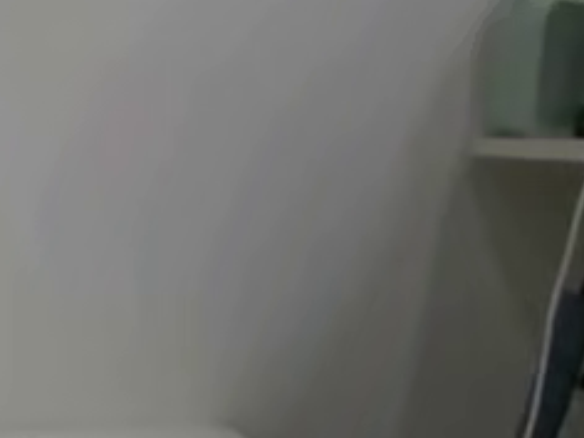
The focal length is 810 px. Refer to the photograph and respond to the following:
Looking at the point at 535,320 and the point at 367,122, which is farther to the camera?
the point at 535,320

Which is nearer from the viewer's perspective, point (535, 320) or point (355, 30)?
point (355, 30)

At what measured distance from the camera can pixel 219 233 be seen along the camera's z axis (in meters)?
0.728

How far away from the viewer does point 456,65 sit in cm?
83.2

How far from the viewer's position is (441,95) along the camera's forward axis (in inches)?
32.58

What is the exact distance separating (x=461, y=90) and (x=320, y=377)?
309 mm

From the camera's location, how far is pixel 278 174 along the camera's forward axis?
75.0 cm

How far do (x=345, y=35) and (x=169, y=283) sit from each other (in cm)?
27.5

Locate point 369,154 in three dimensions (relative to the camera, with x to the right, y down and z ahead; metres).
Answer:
(0.069, -0.059, 0.795)

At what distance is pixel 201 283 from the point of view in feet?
2.377

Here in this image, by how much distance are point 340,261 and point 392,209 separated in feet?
0.239

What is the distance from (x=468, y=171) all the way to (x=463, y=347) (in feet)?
0.589

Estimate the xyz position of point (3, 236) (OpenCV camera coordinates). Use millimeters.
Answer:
(-235, 13, 634)

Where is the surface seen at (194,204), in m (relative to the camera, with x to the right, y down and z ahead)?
(-0.087, -0.013, 0.713)

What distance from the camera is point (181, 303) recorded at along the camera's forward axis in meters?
0.717

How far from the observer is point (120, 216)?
681 mm

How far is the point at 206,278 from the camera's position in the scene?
2.382 feet

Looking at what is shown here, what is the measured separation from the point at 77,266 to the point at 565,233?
20.69 inches

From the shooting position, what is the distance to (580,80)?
2.720 ft

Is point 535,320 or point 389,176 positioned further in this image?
point 535,320

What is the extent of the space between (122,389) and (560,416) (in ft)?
1.154
